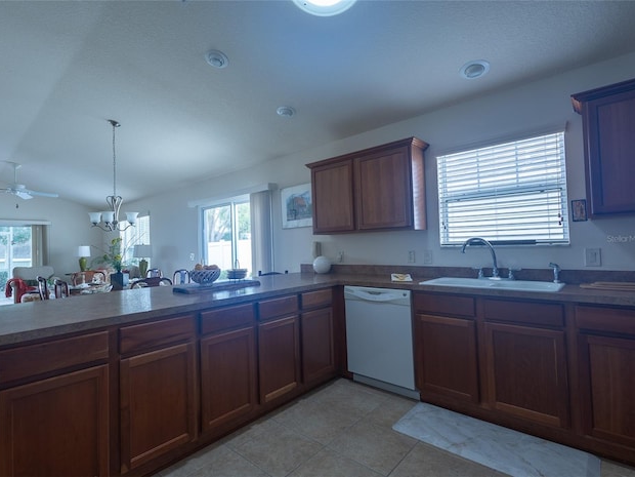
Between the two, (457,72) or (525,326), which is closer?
(525,326)

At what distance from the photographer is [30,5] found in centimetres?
213

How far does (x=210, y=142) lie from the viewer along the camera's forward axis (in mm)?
3998

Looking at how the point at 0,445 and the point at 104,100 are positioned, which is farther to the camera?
the point at 104,100

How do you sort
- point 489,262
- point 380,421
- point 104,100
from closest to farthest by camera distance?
point 380,421, point 489,262, point 104,100

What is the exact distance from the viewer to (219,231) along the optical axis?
536 cm

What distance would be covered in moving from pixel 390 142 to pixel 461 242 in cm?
119

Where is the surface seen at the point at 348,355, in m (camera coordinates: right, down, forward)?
(0.28, 1.06, 2.74)

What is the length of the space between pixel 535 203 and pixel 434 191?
0.79 m

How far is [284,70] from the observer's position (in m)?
2.53

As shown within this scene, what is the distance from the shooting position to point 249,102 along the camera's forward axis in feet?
9.96

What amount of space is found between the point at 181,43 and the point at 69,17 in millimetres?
801

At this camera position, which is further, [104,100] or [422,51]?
[104,100]

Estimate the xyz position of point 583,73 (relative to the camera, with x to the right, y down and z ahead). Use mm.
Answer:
(1921, -1192, 2192)

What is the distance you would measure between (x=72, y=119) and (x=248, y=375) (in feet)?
13.1

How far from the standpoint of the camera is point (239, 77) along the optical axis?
8.77 feet

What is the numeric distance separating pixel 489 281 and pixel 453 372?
77cm

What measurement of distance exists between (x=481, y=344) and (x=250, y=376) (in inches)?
62.3

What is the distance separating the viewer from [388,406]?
232cm

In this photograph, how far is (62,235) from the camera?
25.8 ft

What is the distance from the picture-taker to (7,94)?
330cm

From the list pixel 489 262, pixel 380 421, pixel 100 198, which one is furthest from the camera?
pixel 100 198

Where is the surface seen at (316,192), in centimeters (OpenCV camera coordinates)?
(-1, -52, 341)
